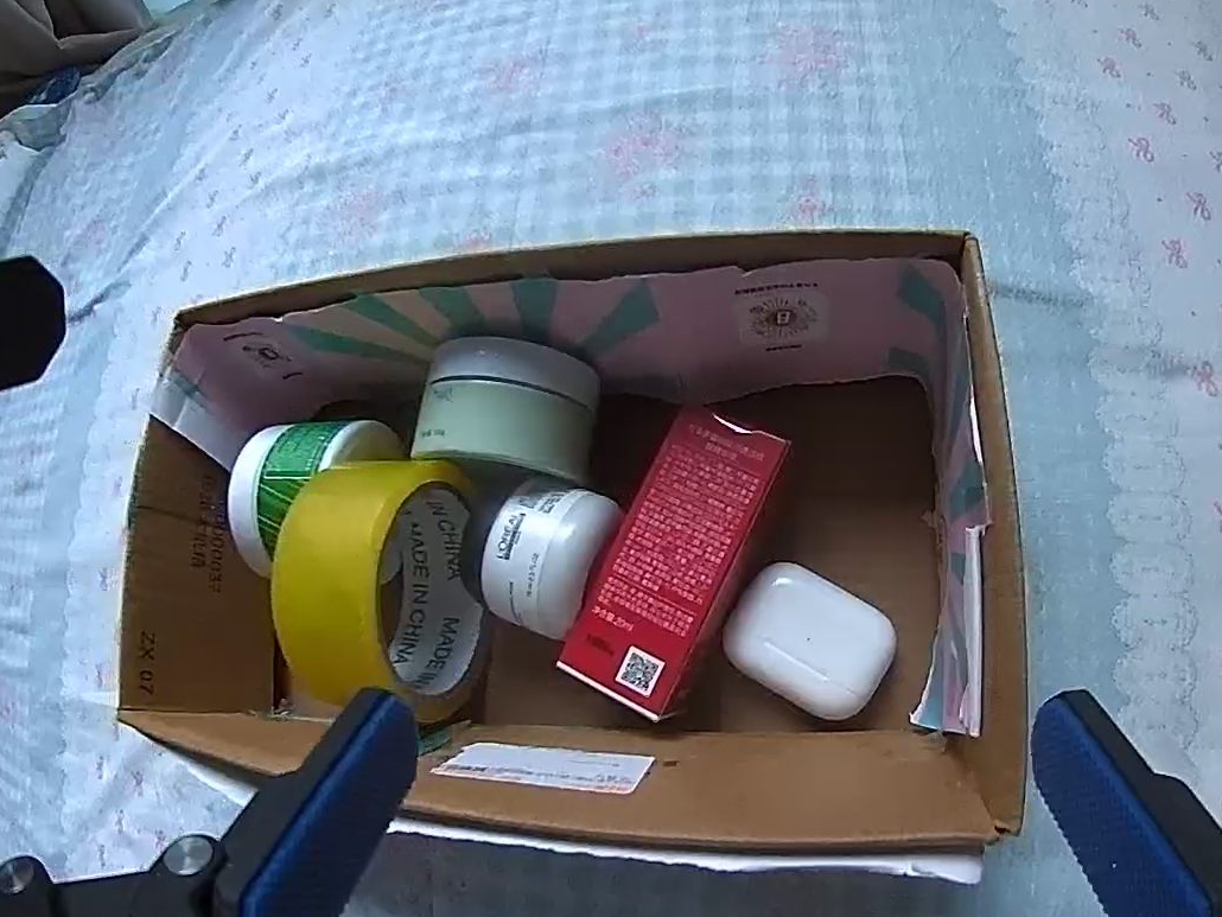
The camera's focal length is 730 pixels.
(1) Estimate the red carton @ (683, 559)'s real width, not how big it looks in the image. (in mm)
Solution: 43 millimeters.
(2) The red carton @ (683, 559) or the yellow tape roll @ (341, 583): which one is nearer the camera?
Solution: The yellow tape roll.
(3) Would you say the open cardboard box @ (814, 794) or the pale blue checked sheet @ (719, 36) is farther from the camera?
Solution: The pale blue checked sheet.
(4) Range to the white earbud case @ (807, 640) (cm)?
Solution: 23.8 centimeters.
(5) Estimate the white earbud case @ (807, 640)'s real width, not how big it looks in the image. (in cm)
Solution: 5.5 centimeters.
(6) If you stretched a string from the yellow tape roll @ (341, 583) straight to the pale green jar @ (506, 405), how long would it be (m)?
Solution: 0.079 meters.
